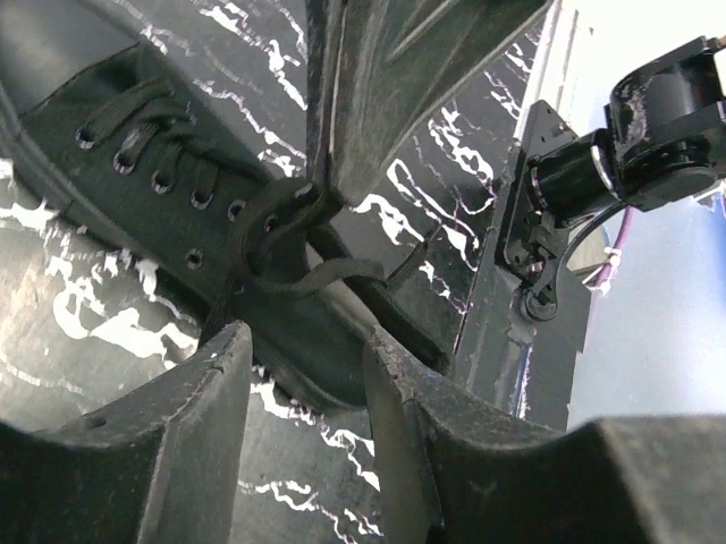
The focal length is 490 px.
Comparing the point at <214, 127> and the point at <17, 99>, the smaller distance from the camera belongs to the point at <17, 99>.
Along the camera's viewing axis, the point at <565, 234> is 44.9 centimeters out.
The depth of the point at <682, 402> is 50.8 centimeters.
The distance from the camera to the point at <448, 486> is 5.8 centimeters.
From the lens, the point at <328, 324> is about 21.3 centimeters away.
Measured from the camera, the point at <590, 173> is 39.2 centimeters away.
